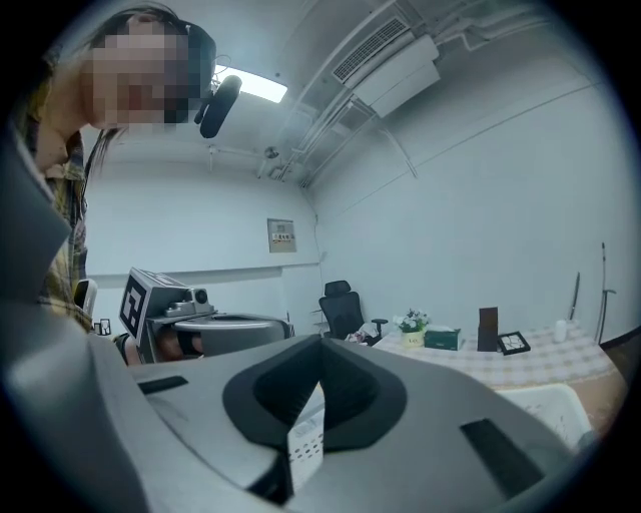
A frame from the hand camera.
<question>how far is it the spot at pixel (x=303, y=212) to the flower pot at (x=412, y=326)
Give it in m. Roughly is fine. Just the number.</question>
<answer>2.34</answer>
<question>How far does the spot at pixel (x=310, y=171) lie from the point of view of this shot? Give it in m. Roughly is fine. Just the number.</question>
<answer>2.42</answer>
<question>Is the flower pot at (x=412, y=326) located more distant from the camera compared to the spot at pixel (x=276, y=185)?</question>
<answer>No</answer>
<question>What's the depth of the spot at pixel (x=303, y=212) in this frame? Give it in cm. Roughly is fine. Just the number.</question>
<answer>256</answer>
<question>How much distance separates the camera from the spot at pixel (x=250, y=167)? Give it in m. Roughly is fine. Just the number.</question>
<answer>2.06</answer>
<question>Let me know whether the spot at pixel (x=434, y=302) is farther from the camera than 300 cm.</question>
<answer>No</answer>
